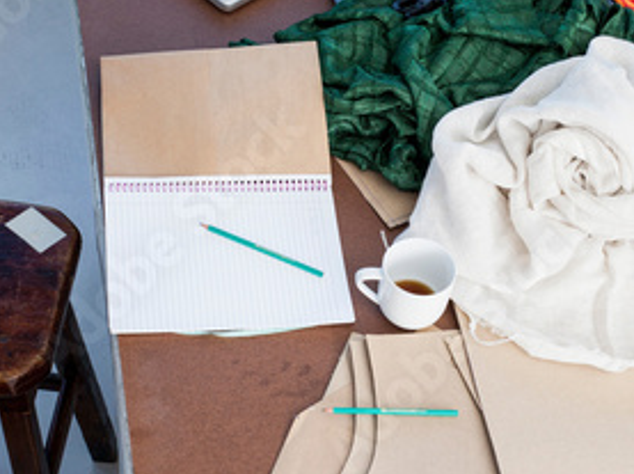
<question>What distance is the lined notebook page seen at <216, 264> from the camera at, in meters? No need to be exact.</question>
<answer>Its depth is about 1.62m.</answer>
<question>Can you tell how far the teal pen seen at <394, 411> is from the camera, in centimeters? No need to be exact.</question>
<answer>That's 153cm.</answer>
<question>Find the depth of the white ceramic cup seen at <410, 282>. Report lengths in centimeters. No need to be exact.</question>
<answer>That's 163cm.</answer>
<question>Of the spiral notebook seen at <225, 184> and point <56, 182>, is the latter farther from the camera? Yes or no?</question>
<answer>Yes.</answer>
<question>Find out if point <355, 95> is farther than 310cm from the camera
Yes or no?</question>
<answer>No.</answer>
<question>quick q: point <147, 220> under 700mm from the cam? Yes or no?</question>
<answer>No.</answer>
